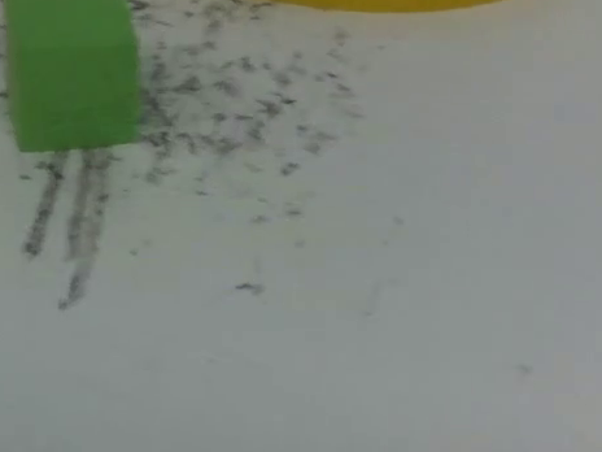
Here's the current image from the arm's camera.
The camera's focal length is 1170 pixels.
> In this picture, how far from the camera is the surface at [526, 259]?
Roughly 33.1cm from the viewpoint.
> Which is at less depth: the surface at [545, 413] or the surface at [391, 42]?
The surface at [545, 413] is nearer the lens.
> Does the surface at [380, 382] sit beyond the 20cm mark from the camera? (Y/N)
Y
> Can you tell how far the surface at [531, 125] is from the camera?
Looks like 38.2cm.
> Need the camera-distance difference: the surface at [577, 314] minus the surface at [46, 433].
That's about 5.5cm.
